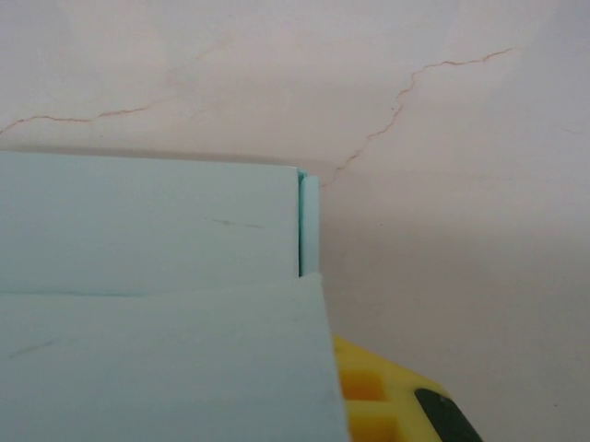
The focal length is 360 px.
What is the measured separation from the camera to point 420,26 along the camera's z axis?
0.24m

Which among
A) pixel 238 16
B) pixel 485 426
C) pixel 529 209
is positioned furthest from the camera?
pixel 238 16

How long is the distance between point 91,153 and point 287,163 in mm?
106

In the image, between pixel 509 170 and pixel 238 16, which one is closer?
pixel 509 170

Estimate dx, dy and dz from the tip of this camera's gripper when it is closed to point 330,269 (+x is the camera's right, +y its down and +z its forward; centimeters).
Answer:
(1.6, -1.1, 7.8)

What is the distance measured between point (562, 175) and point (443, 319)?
11.0 cm

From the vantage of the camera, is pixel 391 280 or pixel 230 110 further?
pixel 230 110

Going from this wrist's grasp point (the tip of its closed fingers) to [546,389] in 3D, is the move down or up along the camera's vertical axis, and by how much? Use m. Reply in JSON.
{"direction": "down", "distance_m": 0.038}

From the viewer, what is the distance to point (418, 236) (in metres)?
0.18

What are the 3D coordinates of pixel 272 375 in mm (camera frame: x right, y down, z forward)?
(-4, 30, 69)

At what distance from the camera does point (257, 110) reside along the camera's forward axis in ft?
0.69

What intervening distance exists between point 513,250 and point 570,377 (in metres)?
0.06

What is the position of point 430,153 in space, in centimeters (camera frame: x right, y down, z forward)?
(7.5, -3.7, 19.9)

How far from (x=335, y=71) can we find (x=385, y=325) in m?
0.15

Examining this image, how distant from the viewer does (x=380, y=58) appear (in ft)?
0.75

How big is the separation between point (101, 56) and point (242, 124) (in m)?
0.10

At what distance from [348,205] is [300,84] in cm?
8.5

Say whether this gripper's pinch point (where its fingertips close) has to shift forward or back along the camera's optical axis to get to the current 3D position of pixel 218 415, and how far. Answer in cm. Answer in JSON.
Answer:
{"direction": "back", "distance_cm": 3.5}

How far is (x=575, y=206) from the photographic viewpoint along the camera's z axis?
0.616 feet

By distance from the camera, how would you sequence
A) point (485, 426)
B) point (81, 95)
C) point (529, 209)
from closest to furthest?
point (485, 426), point (529, 209), point (81, 95)

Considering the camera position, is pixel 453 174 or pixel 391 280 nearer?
pixel 391 280

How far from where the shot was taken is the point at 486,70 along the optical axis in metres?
0.23

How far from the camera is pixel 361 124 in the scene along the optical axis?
0.677ft

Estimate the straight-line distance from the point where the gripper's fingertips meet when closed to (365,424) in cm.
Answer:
3.7

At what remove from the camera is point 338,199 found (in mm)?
187

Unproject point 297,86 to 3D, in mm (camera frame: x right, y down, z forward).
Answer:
(2, -81, 217)

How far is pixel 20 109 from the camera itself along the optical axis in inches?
8.10
